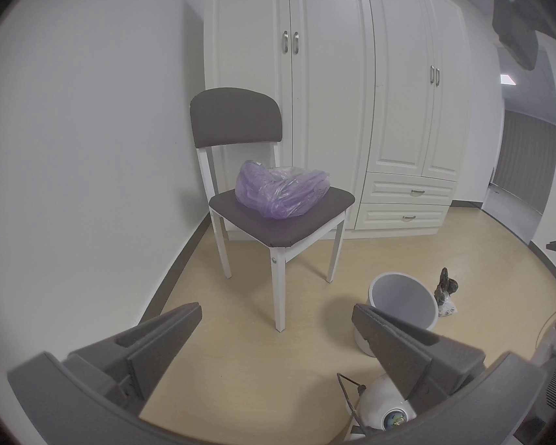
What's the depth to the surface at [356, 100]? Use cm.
It's roughly 63.8 cm from the lens.
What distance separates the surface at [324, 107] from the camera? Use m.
Approximately 0.663 m.
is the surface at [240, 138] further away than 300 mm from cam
yes
